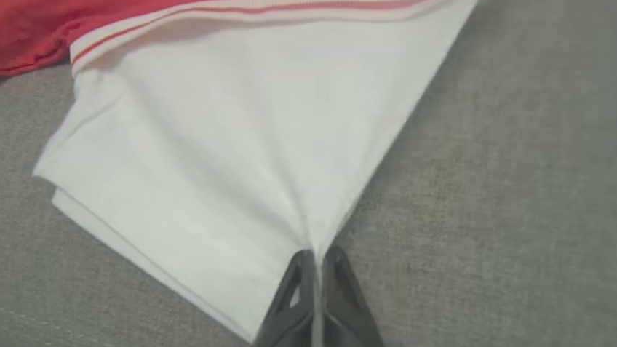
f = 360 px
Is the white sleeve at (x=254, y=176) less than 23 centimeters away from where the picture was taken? Yes.
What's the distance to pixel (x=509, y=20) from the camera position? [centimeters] 11.0
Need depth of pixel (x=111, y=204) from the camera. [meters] 0.118
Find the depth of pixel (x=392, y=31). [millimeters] 118
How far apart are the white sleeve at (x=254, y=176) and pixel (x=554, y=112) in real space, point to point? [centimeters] 8.1
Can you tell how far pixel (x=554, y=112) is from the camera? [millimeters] 91
